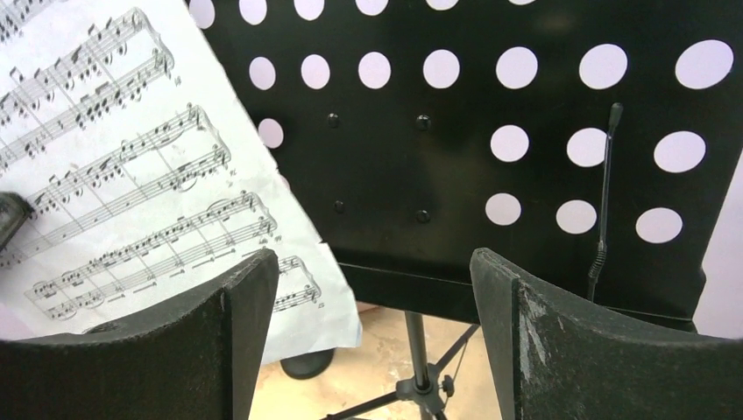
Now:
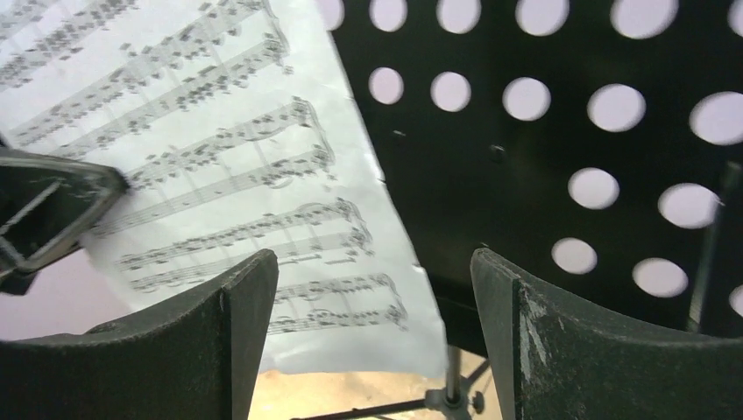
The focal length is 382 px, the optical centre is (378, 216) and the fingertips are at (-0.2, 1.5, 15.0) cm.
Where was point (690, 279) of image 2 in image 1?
[597, 212]
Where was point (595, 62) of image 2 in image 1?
[494, 30]
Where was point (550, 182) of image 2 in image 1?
[474, 144]
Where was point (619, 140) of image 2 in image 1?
[524, 97]
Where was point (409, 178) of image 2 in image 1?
[350, 157]
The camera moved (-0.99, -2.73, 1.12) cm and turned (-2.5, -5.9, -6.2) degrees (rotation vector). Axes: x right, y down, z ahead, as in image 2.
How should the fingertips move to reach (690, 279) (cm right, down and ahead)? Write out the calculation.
In image 1: (597, 212)
Lens distortion: small
With the camera's turn undone = (597, 212) rotated by (2.5, 5.9, 6.2) degrees = (653, 222)
Shift in y = 222 - 279 = -57 px
Pixels from centre = 222 - 216 = 6 px
Depth = (focal length · move down - pixels from centre · move ahead) / shift = (382 · (-2.73) - 6 · 1.12) / (-57) = (-1042.86 - 6.72) / (-57) = -1049.58 / (-57) = 18.4 cm
Right of the camera ≈ 15.2 cm
Down from the camera ≈ 3.1 cm
Offset = (right, down, depth) - fingertips = (15.2, 3.1, 18.4) - (-0.2, 1.5, 15.0) = (15.4, 1.6, 3.4) cm
If I closed now, would that point be between the fingertips? no
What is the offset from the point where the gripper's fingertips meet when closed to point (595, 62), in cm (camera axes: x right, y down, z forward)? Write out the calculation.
In image 1: (494, 30)
Lens distortion: small
With the camera's turn undone = (494, 30) rotated by (2.5, 5.9, 6.2) degrees = (564, 18)
Shift in y = 18 - 62 = -44 px
Pixels from centre = 18 - 216 = -198 px
Depth = (focal length · move down - pixels from centre · move ahead) / shift = (382 · (-2.73) - (-198) · 1.12) / (-44) = (-1042.86 - (-221.76)) / (-44) = -821.1 / (-44) = 18.7 cm
Right of the camera ≈ 10.8 cm
Down from the camera ≈ -7.6 cm
Offset = (right, down, depth) - fingertips = (10.8, -7.6, 18.7) - (-0.2, 1.5, 15.0) = (11.0, -9.1, 3.7) cm
If I closed now, would that point be between the fingertips? no
